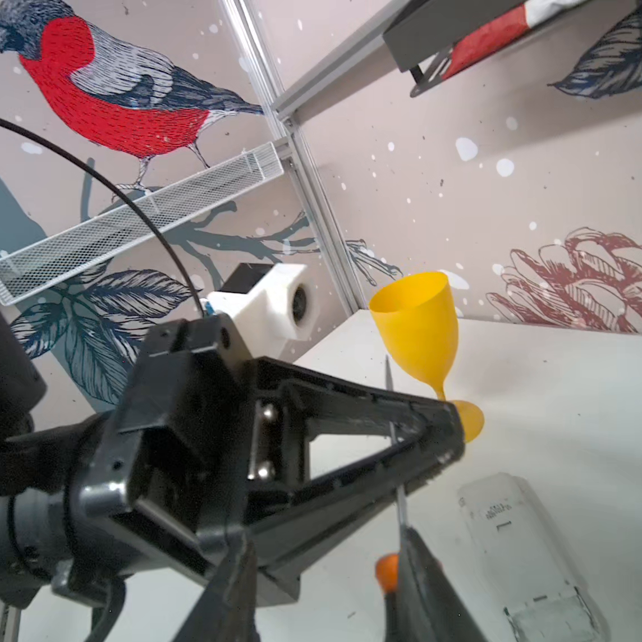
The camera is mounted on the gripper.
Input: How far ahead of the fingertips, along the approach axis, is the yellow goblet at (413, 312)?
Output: Roughly 10.2 in ahead of the tips.
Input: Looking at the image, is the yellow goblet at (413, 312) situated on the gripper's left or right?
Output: Going by the photo, right.
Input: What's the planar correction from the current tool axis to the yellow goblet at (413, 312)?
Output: The gripper should go 3.3 in right and 2.2 in down.
